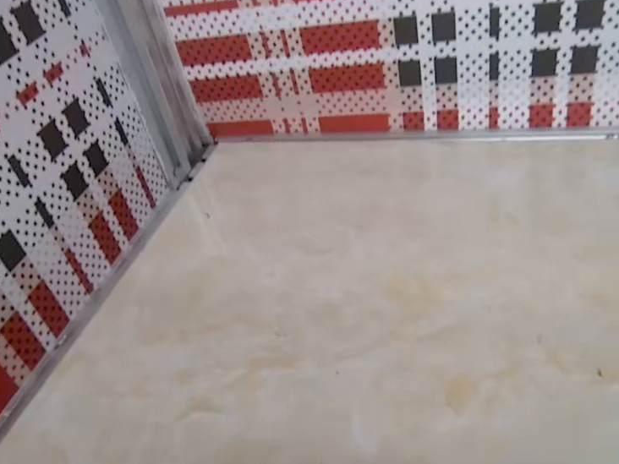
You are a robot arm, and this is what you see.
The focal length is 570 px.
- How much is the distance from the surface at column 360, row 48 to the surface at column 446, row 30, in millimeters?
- 72 millimeters
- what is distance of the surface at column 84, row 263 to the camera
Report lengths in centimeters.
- 48.3 centimeters
